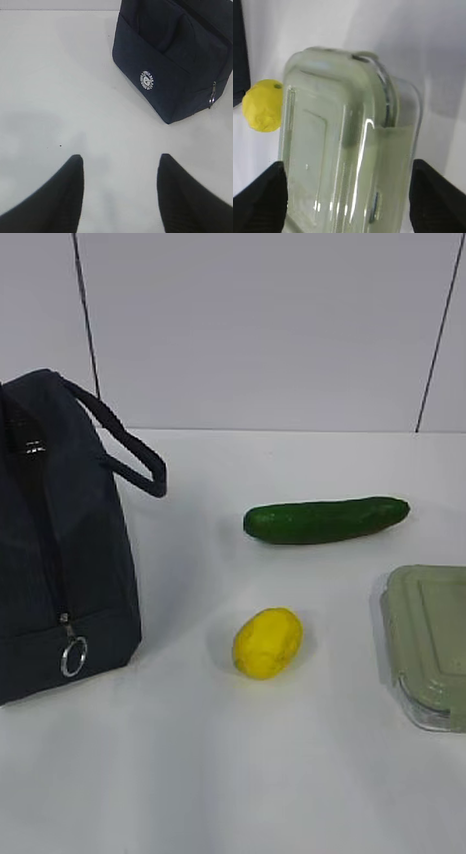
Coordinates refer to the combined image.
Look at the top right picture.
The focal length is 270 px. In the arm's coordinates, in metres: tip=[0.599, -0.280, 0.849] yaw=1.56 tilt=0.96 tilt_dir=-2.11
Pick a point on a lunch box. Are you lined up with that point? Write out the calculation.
Lunch box: at (343, 154)
Spot straight below the gripper: (388, 170)
Gap right in the image ≈ -0.025 m
Gap up in the image ≈ 0.007 m
Image right, in the arm's axes = (cos(yaw), sin(yaw)) = (cos(1.56), sin(1.56)) = (0.011, 1.000)
Image up, in the arm's axes = (-sin(yaw), cos(yaw)) = (-1.000, 0.011)
Move = gap right * image right + gap up * image up = -0.025 * (0.011, 1.000) + 0.007 * (-1.000, 0.011) = (-0.007, -0.025) m
Goal = tip + move = (0.599, -0.280) + (-0.007, -0.025) = (0.592, -0.305) m
Distance to move = sqrt((-0.007)^2 + (-0.025)^2) = 0.026 m
Lined up (within 0.02 m)? 0.026 >= 0.02, so no
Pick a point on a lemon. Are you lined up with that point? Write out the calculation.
Lemon: at (263, 106)
Spot straight below the gripper: (388, 170)
Gap right in the image ≈ -0.182 m
Gap up in the image ≈ 0.041 m
Image right, in the arm's axes = (cos(yaw), sin(yaw)) = (cos(1.56), sin(1.56)) = (0.011, 1.000)
Image up, in the arm's axes = (-sin(yaw), cos(yaw)) = (-1.000, 0.011)
Move = gap right * image right + gap up * image up = -0.182 * (0.011, 1.000) + 0.041 * (-1.000, 0.011) = (-0.043, -0.182) m
Goal = tip + move = (0.599, -0.280) + (-0.043, -0.182) = (0.556, -0.462) m
Distance to move = sqrt((-0.043)^2 + (-0.182)^2) = 0.187 m
Lined up (within 0.02 m)? 0.187 >= 0.02, so no
